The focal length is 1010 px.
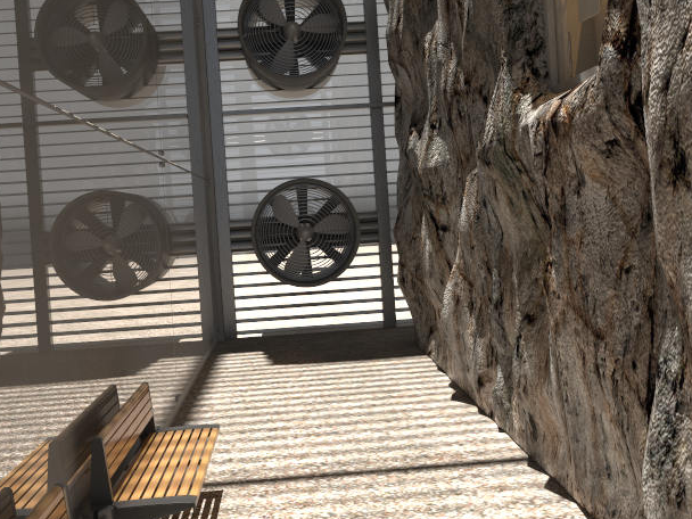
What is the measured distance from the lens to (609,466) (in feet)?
18.8

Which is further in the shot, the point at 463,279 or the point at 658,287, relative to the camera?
the point at 463,279

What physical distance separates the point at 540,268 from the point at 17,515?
13.5ft

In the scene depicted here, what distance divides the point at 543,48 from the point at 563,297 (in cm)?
183

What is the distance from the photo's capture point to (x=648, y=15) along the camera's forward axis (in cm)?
431

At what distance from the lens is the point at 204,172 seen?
15.1 metres

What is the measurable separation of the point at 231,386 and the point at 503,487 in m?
5.36

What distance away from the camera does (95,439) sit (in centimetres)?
531

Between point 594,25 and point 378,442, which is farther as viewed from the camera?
point 378,442

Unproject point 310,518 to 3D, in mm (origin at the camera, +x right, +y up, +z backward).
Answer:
(-223, -1613, -6341)

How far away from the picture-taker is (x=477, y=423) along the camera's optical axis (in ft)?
28.6

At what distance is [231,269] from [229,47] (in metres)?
3.53

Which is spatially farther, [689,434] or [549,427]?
[549,427]

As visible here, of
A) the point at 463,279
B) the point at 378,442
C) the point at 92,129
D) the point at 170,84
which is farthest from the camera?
the point at 170,84

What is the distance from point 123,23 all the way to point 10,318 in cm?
423

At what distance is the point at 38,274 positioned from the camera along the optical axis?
15.5 ft

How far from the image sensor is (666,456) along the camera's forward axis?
14.4 ft

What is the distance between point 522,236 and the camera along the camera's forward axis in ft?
24.0

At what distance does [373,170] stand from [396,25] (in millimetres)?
3685

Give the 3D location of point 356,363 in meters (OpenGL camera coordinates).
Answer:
(0.14, -1.30, -12.66)

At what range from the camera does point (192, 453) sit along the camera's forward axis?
6.44 metres

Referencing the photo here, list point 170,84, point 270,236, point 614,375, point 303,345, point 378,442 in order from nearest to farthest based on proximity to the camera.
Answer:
point 614,375 → point 378,442 → point 170,84 → point 303,345 → point 270,236

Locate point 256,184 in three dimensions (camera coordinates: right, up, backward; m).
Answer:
(-1.43, 1.20, -16.19)
